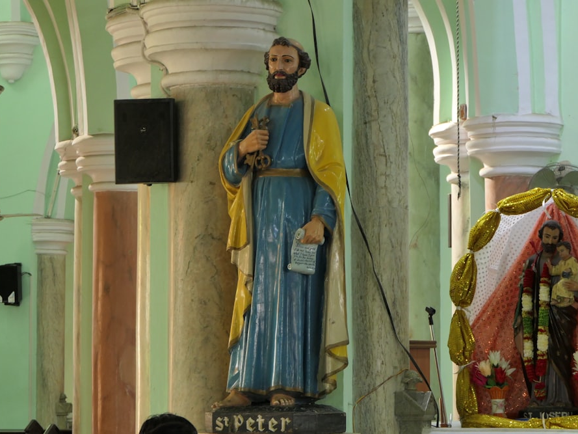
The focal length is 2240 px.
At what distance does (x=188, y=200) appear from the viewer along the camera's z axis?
38.2 feet

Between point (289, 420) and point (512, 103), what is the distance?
8.08m

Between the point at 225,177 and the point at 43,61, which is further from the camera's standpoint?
the point at 43,61

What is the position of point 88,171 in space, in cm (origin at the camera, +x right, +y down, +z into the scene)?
(-154, -35, 1726)

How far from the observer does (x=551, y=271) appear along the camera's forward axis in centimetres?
1446

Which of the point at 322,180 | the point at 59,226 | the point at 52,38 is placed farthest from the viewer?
the point at 59,226

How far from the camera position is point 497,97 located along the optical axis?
59.2ft

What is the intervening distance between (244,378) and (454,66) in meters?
8.67

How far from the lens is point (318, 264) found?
425 inches

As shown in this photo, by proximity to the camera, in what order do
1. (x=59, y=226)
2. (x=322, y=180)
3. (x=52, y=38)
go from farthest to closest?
(x=59, y=226), (x=52, y=38), (x=322, y=180)

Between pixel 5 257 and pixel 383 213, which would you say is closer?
pixel 383 213

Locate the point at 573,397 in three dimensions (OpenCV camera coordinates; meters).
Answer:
(1.82, 1.16, 14.39)

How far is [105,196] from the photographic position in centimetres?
1718

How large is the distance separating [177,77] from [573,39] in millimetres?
8621

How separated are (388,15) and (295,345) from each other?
2444 mm

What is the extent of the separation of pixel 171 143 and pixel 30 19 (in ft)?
62.2

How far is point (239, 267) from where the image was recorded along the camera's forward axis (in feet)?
35.5

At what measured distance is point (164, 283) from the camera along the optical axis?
12.0m

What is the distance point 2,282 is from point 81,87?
42.0ft

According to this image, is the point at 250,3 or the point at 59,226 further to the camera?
the point at 59,226

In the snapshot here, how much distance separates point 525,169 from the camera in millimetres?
18153

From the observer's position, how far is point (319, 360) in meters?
10.8

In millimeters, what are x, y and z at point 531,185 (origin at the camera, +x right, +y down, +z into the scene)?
(1787, -235, 16523)
